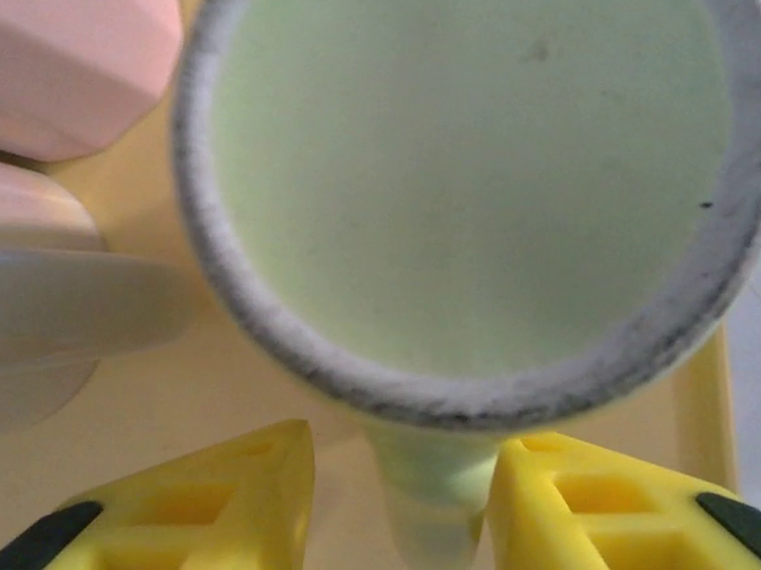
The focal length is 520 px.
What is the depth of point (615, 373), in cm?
4.7
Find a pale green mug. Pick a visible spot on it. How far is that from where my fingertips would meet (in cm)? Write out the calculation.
Where the fingertips would meet: at (397, 446), depth ~ 9.4 cm
Pale green mug: at (481, 150), depth ~ 5.2 cm
Ahead = object depth - fingertip depth = 5.2 - 9.4 = -4.2 cm
Right of the fingertips ~ 0.8 cm
Down from the fingertips ~ -4.5 cm
Distance = sqrt(ahead**2 + right**2 + down**2) = sqrt((-4.2)**2 + 0.8**2 + (-4.5)**2) = 6.2 cm
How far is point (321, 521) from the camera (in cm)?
14.8
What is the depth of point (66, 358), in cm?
8.2
